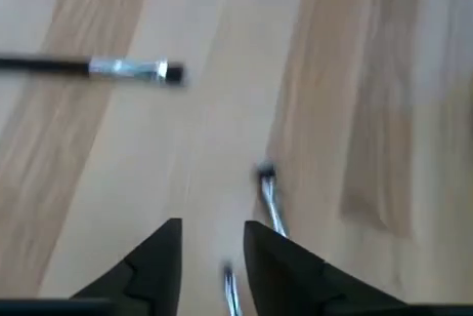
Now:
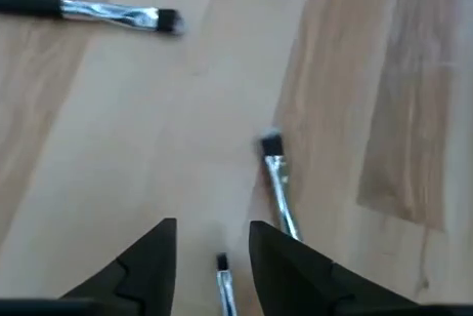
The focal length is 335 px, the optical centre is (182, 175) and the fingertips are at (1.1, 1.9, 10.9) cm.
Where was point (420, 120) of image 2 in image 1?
[388, 146]
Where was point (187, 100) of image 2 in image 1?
[194, 139]
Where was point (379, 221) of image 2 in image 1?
[358, 232]
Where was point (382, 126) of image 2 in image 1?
[357, 153]
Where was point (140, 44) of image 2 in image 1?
[153, 95]
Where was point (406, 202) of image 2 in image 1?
[381, 216]
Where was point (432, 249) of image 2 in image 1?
[403, 256]
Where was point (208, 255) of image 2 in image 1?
[216, 266]
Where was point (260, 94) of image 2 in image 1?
[254, 132]
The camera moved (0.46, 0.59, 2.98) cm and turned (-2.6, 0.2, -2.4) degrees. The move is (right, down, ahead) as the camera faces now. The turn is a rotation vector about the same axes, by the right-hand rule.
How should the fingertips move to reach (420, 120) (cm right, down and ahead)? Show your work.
In image 1: (388, 146)
Lens distortion: small
Corrected for the turn = (388, 146) rotated by (2.6, -0.2, 2.4) degrees = (389, 139)
Shift in x = 389 - 420 = -31 px
Pixels from centre = 389 - 182 = 207 px
Depth = (focal length * move right - pixels from centre * move ahead) / shift = (335 * 0.46 - 207 * 2.98) / (-31) = (154.1 - 616.86) / (-31) = -462.76 / (-31) = 14.9 cm
Right of the camera = (x - centre x) * depth / focal length = (420 - 182) * 14.9 / 335 = 10.6 cm
Down from the camera = (y - centre y) * depth / focal length = (120 - 175) * 14.9 / 335 = -2.4 cm
Offset = (right, down, depth) - fingertips = (10.6, -2.4, 14.9) - (1.1, 1.9, 10.9) = (9.5, -4.3, 4.0) cm
Would the fingertips close on that exact spot? no
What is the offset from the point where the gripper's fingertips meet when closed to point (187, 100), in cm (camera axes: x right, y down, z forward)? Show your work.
In image 1: (194, 139)
Lens distortion: small
Corrected for the turn = (194, 139) rotated by (2.6, -0.2, 2.4) degrees = (195, 124)
Shift in y = 124 - 100 = 24 px
Pixels from centre = 124 - 175 = -51 px
Depth = (focal length * move down - pixels from centre * move ahead) / shift = (335 * 0.59 - (-51) * 2.98) / 24 = (197.65 - (-151.98)) / 24 = 349.63 / 24 = 14.6 cm
Right of the camera = (x - centre x) * depth / focal length = (187 - 182) * 14.6 / 335 = 0.2 cm
Down from the camera = (y - centre y) * depth / focal length = (100 - 175) * 14.6 / 335 = -3.3 cm
Offset = (right, down, depth) - fingertips = (0.2, -3.3, 14.6) - (1.1, 1.9, 10.9) = (-0.9, -5.2, 3.7) cm
Would the fingertips close on that exact spot? no
